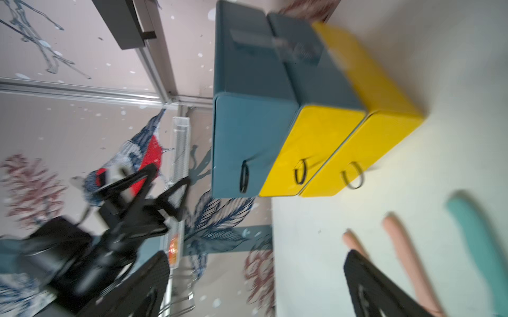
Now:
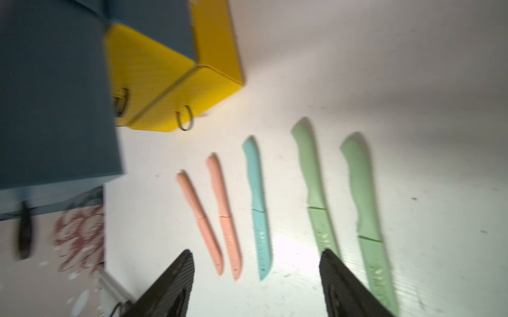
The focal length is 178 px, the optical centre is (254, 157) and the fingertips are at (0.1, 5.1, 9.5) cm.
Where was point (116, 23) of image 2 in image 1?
[303, 107]
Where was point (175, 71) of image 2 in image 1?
[345, 129]
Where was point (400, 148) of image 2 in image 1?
out of view
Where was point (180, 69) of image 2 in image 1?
[351, 125]
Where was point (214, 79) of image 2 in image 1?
[386, 122]
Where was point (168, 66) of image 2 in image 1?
[340, 126]
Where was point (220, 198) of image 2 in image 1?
[415, 278]
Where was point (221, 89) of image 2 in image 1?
[395, 131]
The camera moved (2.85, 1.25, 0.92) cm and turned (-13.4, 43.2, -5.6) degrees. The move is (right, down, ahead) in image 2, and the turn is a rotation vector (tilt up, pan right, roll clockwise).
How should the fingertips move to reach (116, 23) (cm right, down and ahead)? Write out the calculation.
Same point in image 1: (303, 107)
Lens distortion: small
Without the rotation = (303, 107) rotated by (13.4, -43.2, 5.6) degrees = (166, 48)
Parallax in x = 166 - 116 = 50 px
Pixels from centre = 166 - 254 = -88 px
Depth = (focal length * move right - pixels from centre * move ahead) / parallax = (178 * 2.85 - (-88) * 0.92) / 50 = (507.3 - (-80.96)) / 50 = 588.26 / 50 = 11.8 cm
Right of the camera ~ -9.2 cm
Down from the camera ~ -8.3 cm
Offset = (right, down, depth) - fingertips = (-9.2, -8.3, 11.8) - (0.1, 5.1, 9.5) = (-9.3, -13.4, 2.3) cm
If I closed now, would that point be between the fingertips? no
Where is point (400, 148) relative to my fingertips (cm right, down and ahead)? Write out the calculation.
Same point in image 1: out of view, so can't triangulate
Depth by eye ~ 15.3 cm
Right of the camera = (x - centre x) * depth / focal length = (400 - 254) * 15.3 / 178 = 12.5 cm
Down from the camera = (y - centre y) * depth / focal length = (148 - 157) * 15.3 / 178 = -0.8 cm
Offset = (right, down, depth) - fingertips = (12.5, -0.8, 15.3) - (0.1, 5.1, 9.5) = (12.4, -5.9, 5.8) cm
If I closed now, would that point be between the fingertips? no
